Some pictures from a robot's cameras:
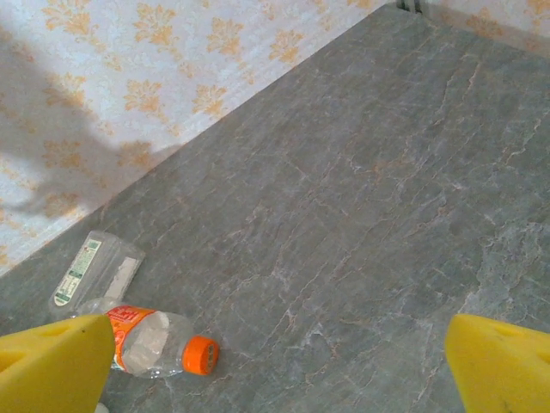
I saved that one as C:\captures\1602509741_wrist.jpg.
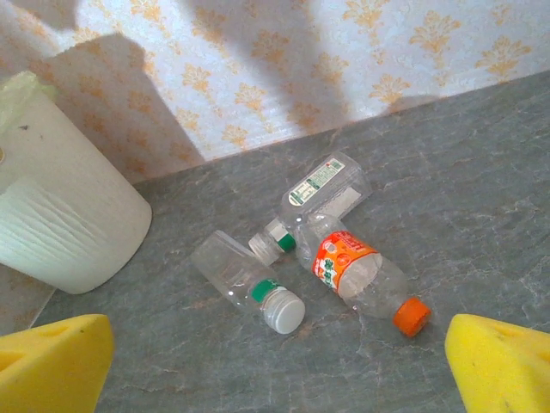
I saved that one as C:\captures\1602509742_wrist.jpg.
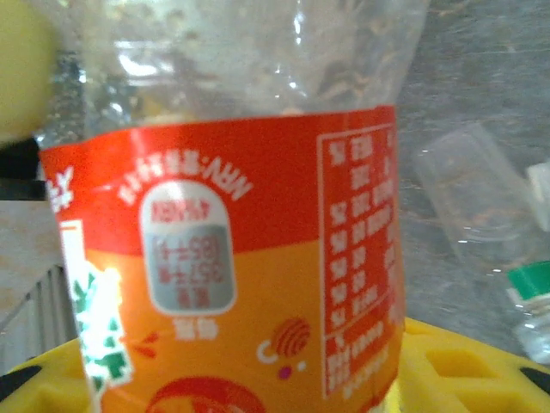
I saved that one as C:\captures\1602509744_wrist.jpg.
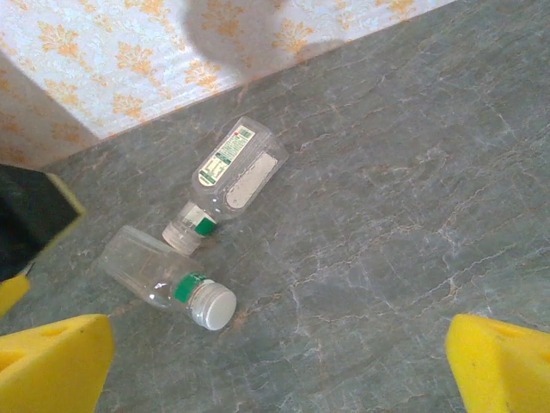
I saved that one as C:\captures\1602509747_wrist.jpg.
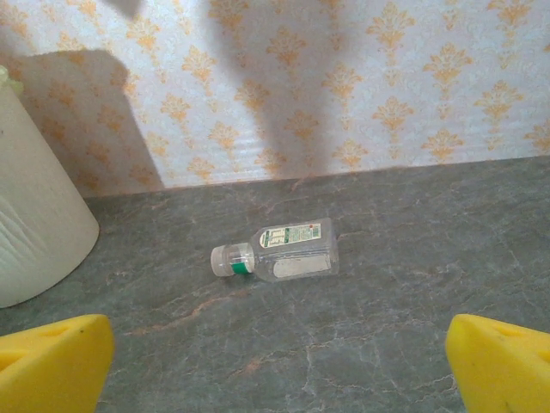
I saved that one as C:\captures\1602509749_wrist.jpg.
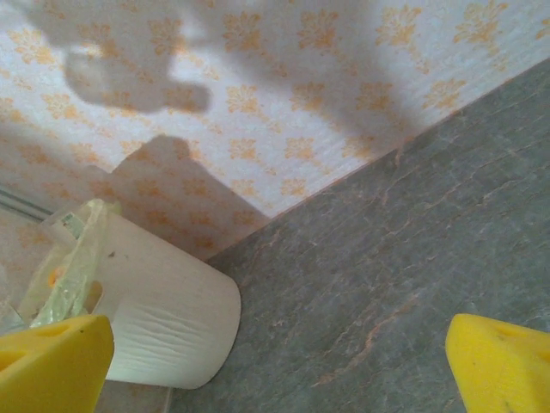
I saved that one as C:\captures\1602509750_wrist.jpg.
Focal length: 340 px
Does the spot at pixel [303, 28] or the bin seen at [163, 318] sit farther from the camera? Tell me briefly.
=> Farther: the bin seen at [163, 318]
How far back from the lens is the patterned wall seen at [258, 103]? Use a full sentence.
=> The camera is 492 mm from the patterned wall seen at [258, 103].
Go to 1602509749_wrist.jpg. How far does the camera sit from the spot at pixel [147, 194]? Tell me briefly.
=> The spot at pixel [147, 194] sits about 697 mm away.
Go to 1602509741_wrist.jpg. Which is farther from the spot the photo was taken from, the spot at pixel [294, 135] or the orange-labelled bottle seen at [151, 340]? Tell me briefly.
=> the spot at pixel [294, 135]
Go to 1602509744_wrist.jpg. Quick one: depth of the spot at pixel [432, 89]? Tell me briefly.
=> 363 mm or so.
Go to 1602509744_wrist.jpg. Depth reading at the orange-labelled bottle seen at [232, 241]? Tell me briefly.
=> It's about 48 mm away.
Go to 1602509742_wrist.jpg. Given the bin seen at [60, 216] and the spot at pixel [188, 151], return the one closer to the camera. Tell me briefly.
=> The bin seen at [60, 216], it seems.
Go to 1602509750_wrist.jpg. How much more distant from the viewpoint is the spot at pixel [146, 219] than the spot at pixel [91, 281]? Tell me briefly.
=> My estimate is 295 mm.
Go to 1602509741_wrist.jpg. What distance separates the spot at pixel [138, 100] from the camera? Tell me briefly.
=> The camera is 473 mm from the spot at pixel [138, 100].
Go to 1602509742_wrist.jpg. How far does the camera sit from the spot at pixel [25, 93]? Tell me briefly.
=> Roughly 453 mm from the viewpoint.
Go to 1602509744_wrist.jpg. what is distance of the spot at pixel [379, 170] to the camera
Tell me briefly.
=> Depth: 63 mm.
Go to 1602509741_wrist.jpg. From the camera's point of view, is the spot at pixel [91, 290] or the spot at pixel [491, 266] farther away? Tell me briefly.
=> That would be the spot at pixel [91, 290].
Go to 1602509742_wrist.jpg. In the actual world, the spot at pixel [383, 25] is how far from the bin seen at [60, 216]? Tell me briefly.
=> Roughly 528 mm in a straight line.
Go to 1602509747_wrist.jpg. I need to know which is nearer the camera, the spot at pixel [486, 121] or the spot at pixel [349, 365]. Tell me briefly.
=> The spot at pixel [349, 365].
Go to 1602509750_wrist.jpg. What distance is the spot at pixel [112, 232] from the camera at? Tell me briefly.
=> Roughly 483 mm from the viewpoint.
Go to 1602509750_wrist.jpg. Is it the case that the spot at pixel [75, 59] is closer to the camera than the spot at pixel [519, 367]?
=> No.
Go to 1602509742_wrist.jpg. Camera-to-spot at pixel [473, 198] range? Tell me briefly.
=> The depth is 361 mm.
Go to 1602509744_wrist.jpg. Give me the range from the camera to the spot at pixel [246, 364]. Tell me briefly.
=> Depth: 47 mm.
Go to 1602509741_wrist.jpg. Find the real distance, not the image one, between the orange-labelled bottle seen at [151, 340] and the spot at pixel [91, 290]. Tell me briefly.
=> 112 mm or so.
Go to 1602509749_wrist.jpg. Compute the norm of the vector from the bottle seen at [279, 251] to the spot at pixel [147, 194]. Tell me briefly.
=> roughly 408 mm
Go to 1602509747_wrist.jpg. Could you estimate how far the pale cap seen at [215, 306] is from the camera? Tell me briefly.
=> I'd estimate 299 mm.
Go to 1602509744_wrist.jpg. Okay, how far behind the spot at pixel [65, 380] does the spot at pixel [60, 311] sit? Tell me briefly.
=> Just about 490 mm.
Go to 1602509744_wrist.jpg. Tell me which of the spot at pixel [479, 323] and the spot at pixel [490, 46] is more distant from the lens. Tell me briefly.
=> That's the spot at pixel [490, 46].
